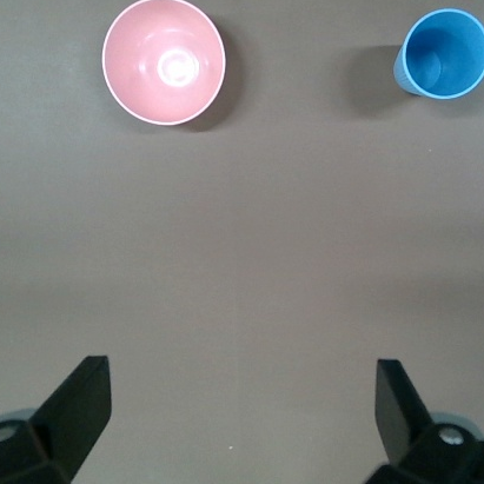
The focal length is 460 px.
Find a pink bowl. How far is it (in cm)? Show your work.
Location: (163, 54)
Endpoints: (103, 60), (225, 60)
Size in pixels = 225 - 103 = 122 px
Actual size ~ 13.5 cm
Distance from the camera = focal length * actual size / size in pixels = 460 * 13.5 / 122 = 50.9 cm
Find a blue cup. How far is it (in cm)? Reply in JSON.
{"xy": [445, 53], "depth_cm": 50.7}
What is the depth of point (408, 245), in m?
0.565
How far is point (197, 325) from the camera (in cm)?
59.4
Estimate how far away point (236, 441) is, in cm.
61.8
